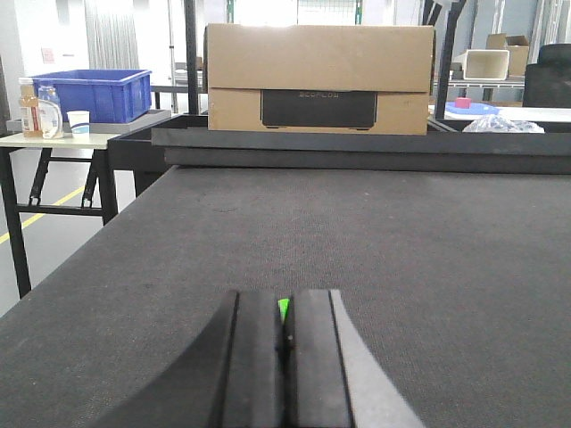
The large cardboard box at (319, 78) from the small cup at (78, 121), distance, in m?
1.109m
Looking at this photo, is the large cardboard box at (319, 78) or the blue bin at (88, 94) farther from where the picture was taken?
The blue bin
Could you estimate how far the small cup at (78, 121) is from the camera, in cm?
166.5cm
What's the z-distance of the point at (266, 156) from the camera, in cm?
94.0cm
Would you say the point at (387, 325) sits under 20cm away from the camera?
No
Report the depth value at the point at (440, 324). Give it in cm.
40.6cm
